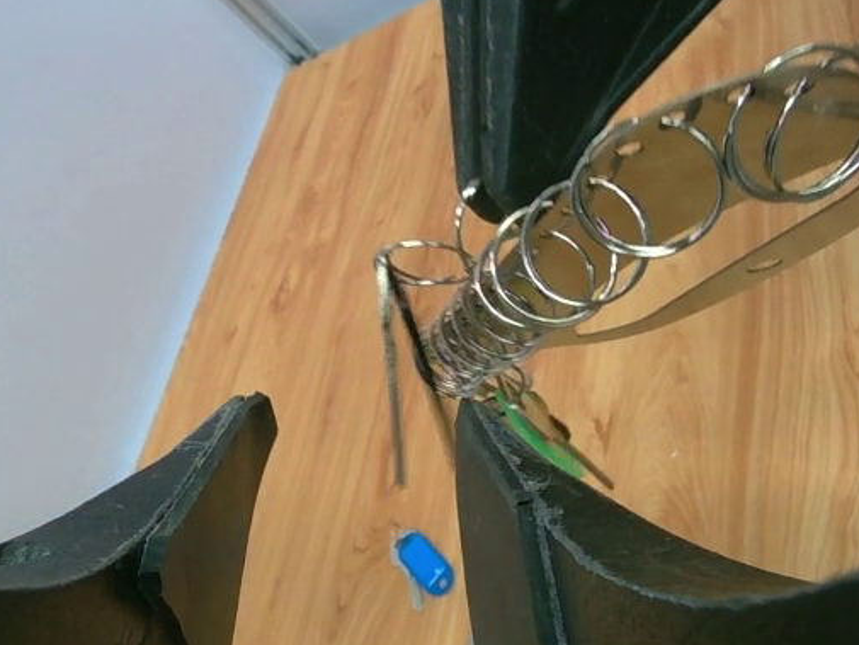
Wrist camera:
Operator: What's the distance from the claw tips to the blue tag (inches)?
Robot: ~13.3 inches.
